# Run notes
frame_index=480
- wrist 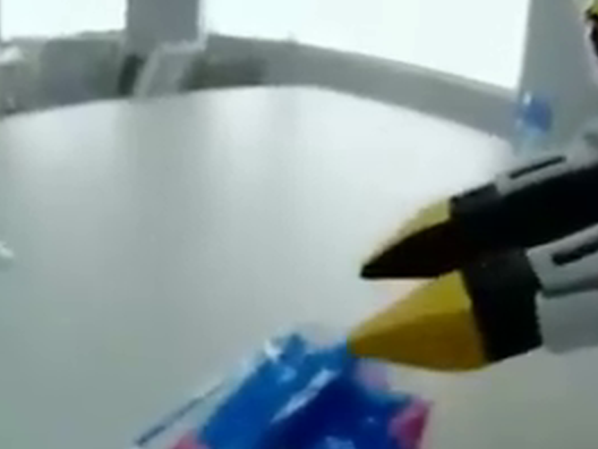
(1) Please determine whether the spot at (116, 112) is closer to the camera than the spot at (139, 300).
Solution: Nope.
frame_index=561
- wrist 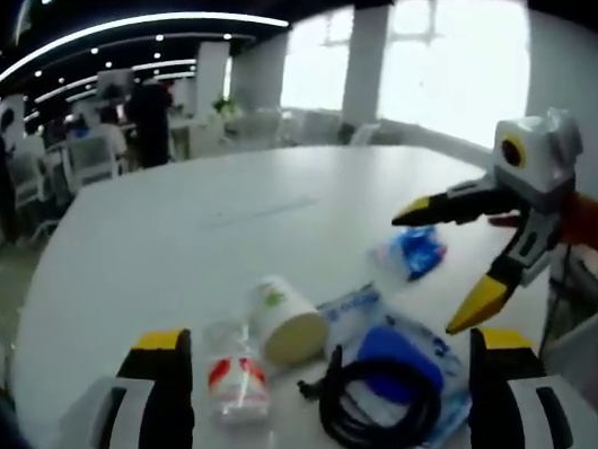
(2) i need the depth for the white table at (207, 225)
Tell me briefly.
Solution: Maybe 0.47 metres.
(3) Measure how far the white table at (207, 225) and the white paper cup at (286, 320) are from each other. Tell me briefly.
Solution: My estimate is 0.33 metres.
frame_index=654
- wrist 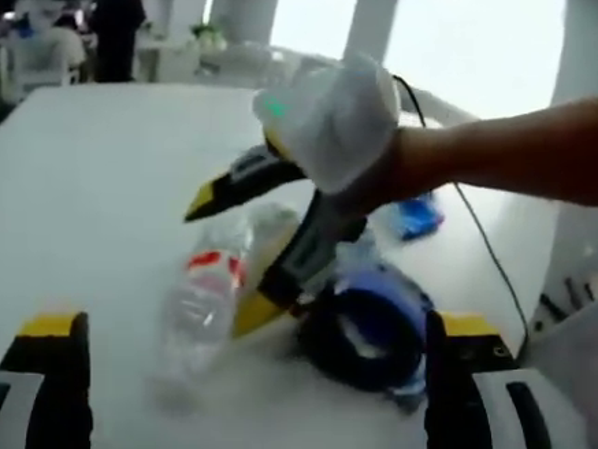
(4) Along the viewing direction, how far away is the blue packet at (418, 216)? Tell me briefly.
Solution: About 0.47 metres from the camera.
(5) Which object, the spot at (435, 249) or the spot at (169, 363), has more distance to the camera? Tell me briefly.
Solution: The spot at (435, 249) is the farther one.
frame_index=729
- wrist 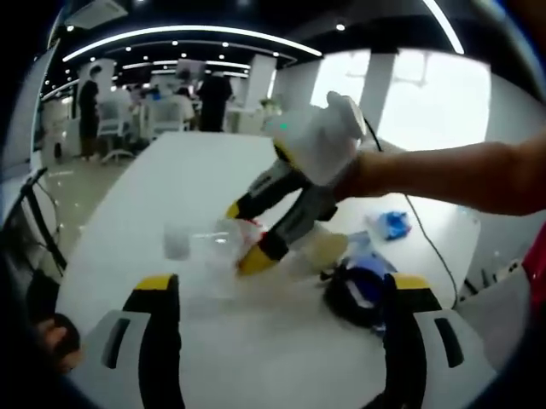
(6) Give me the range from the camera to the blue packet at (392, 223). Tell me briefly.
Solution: The depth is 0.43 metres.
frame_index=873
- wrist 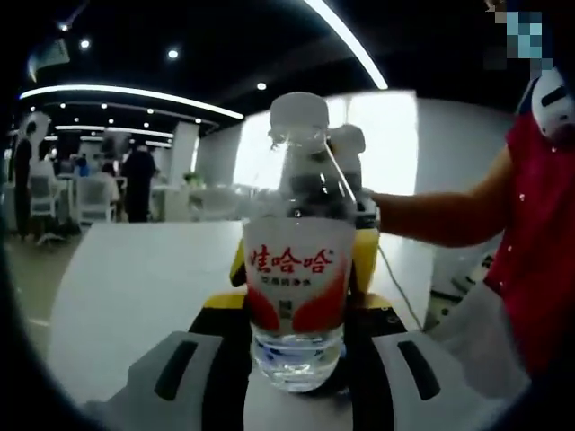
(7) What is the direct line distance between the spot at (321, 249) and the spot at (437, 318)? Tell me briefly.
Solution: approx 2.14 metres
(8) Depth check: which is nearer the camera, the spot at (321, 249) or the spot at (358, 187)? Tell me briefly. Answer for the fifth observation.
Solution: The spot at (321, 249) is the nearer one.
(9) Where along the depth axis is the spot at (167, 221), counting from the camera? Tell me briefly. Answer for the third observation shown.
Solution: 0.32 metres or so.
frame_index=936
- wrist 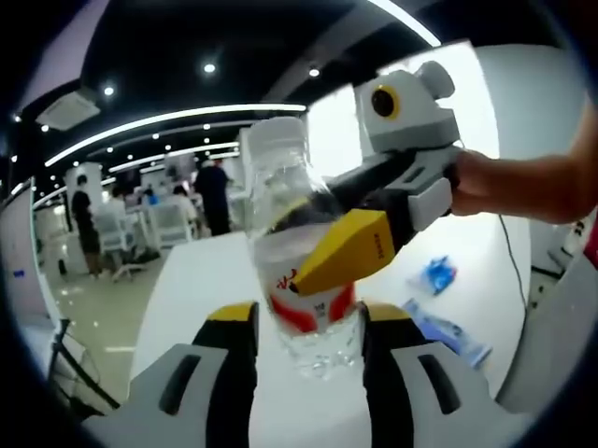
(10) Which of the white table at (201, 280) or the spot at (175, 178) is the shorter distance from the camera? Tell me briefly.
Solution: The white table at (201, 280), it seems.
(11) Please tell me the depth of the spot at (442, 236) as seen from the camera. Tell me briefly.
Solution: It's roughly 0.70 metres from the lens.
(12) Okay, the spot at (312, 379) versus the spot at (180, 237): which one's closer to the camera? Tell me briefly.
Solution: Going with the spot at (312, 379).
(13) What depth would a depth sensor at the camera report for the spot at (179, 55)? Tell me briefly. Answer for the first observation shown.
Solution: 1.32 metres.
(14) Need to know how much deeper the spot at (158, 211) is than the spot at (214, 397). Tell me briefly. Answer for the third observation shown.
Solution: Looks like 0.15 metres.
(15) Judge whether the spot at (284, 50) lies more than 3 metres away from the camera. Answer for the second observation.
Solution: Yep.
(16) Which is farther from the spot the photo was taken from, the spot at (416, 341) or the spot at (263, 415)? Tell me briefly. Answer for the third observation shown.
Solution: The spot at (416, 341).
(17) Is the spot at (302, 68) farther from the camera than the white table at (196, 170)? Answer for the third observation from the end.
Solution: Yep.
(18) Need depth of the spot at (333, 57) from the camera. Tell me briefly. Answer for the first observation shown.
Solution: Somewhere near 2.34 metres.
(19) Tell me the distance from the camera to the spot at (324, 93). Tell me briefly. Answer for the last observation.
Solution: Looks like 3.80 metres.
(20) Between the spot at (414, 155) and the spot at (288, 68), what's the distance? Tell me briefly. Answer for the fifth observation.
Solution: ~2.43 metres
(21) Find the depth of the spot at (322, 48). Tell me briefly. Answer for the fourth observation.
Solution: It's 3.29 metres away.
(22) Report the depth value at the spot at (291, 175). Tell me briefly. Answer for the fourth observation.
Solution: Depth: 0.20 metres.
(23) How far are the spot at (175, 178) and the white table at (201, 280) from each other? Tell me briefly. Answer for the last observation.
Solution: ~2.89 metres
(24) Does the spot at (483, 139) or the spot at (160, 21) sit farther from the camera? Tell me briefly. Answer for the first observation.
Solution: The spot at (160, 21) is more distant.
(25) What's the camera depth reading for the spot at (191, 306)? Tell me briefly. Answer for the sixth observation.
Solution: 0.41 metres.
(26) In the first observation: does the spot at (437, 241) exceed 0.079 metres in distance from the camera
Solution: Yep.
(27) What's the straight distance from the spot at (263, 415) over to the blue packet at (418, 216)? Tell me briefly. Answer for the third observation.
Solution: It's about 0.40 metres.
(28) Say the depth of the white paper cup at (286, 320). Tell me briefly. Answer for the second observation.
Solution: Estimated at 0.19 metres.
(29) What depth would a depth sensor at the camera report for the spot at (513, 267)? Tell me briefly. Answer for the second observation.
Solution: Depth: 0.11 metres.
